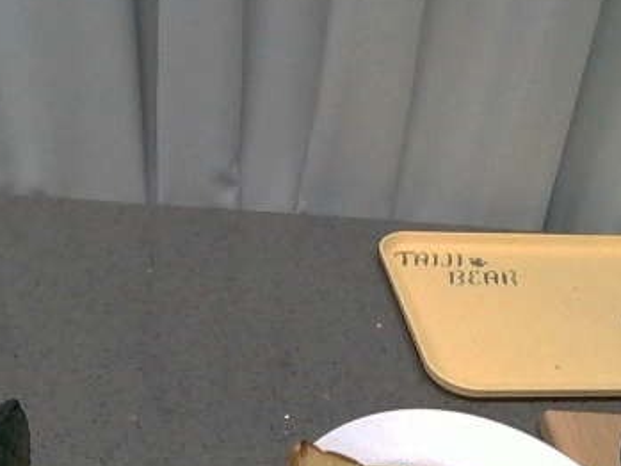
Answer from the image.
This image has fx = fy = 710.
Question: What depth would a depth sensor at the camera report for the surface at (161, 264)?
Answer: Close to 63.5 centimeters.

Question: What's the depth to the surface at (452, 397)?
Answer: It's roughly 51.1 centimeters from the lens.

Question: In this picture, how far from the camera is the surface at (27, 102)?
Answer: It's 67.6 centimeters away.

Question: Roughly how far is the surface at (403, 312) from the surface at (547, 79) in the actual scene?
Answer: It's about 25.9 centimeters.

